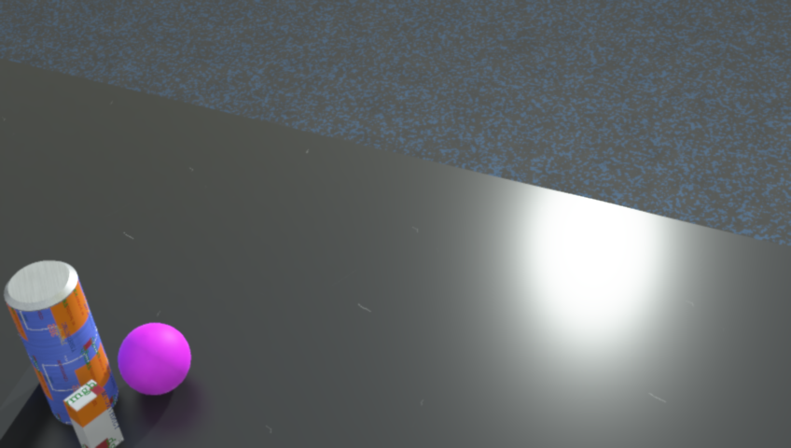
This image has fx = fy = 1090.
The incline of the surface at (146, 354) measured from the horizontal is 36°.
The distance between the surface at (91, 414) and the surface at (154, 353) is 6.7 centimeters.
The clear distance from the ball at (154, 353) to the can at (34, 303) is 0.7 centimeters.
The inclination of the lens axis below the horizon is 40°.
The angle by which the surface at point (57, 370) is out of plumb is 0°.
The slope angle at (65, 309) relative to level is 90°.
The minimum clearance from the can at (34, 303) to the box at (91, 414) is 1.3 centimeters.
